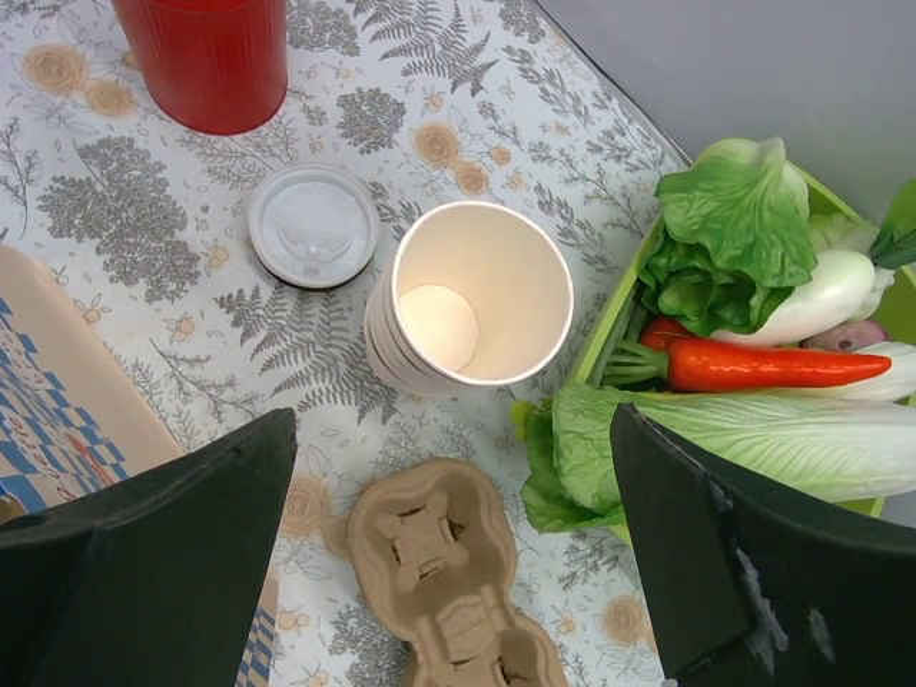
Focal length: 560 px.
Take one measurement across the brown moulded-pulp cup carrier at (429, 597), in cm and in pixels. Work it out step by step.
Real span ≈ 9.5 cm
Edges: (379, 616), (516, 566)
Span in the image = √((516 − 379)² + (616 − 566)²) = 146 px
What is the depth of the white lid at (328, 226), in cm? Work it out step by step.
Real span ≈ 9.0 cm
Edges: (249, 226), (378, 226)
Span in the image = 378 − 249 = 129 px
Distance = focal length × real span ÷ span in the image = 560 × 9.0 ÷ 129 = 39.1 cm
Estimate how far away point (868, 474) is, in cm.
36.4
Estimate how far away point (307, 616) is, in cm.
39.5
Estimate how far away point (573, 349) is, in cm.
48.5
